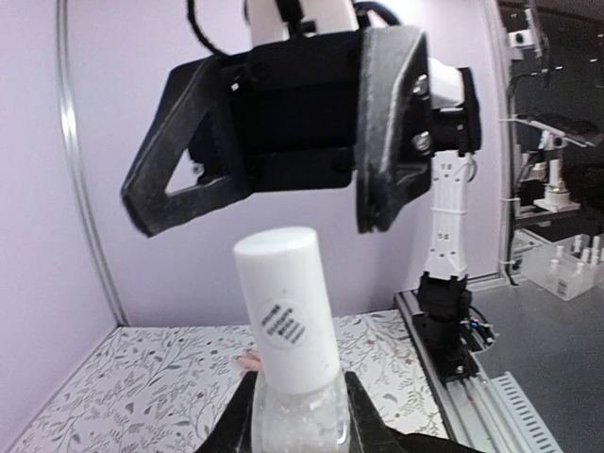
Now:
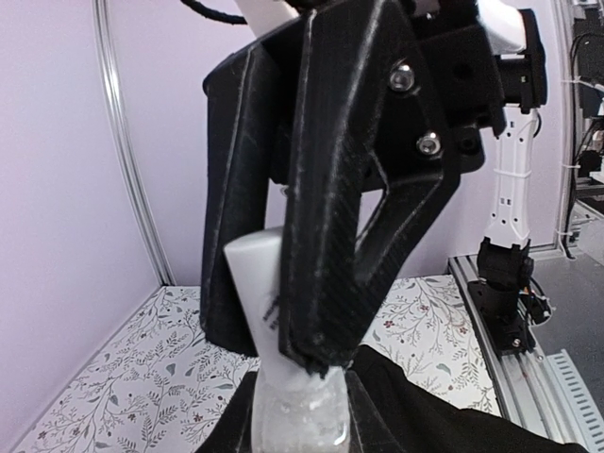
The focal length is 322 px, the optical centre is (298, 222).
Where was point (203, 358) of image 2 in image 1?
[160, 397]
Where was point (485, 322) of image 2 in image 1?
[429, 352]
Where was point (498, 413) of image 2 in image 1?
[445, 436]
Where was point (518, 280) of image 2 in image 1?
[457, 311]
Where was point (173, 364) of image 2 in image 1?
[131, 403]
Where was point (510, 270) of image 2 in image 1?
[449, 302]
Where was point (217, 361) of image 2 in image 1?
[174, 400]
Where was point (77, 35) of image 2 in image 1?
[39, 75]
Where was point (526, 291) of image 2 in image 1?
[467, 320]
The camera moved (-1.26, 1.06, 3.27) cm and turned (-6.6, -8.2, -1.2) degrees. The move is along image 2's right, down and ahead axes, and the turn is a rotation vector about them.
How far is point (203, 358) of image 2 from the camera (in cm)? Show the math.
Same point in image 1: (160, 397)
Lens distortion: too large to triangulate
Depth by eye ≈ 51.1 cm
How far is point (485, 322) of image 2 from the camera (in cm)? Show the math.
Same point in image 1: (429, 352)
Lens distortion: too large to triangulate
Depth by eye ≈ 45.1 cm
